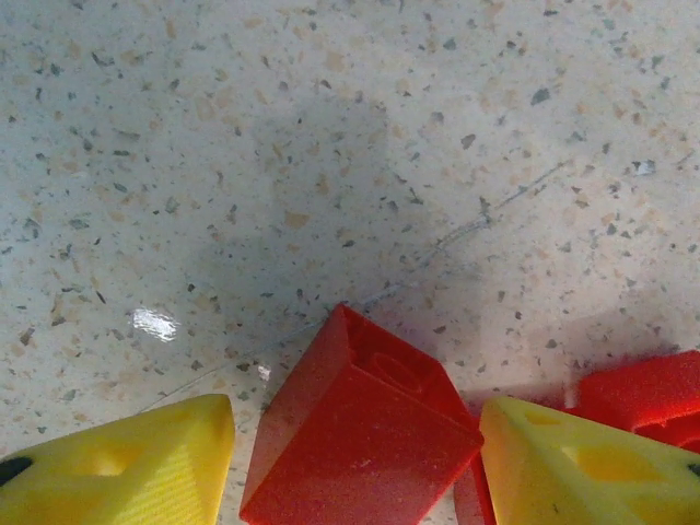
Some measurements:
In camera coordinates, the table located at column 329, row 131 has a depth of 0.093 metres.
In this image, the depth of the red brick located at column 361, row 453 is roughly 0.081 metres.
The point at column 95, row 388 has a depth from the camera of 0.104 metres.
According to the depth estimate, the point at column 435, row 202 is 0.099 metres from the camera.
